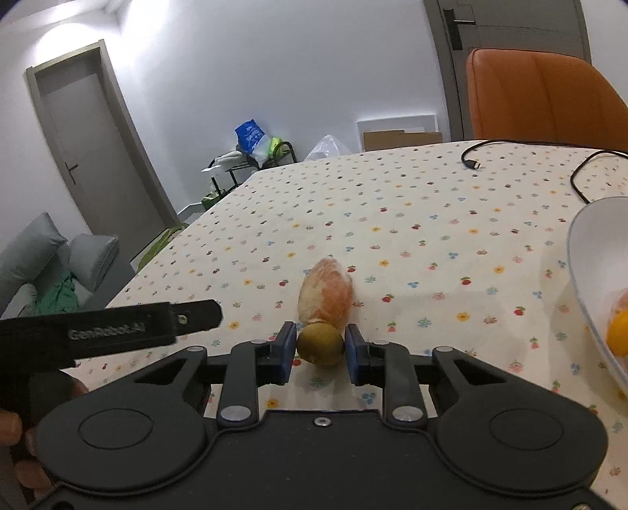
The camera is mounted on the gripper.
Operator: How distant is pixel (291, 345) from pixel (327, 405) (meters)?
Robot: 0.054 m
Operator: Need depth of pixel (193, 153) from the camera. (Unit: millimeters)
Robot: 2126 mm
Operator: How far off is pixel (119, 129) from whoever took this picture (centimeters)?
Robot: 193.1 cm
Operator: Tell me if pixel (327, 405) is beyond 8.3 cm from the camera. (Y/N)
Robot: Y
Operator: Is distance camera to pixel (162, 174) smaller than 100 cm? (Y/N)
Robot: N
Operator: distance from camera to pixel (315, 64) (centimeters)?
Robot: 138.4 cm
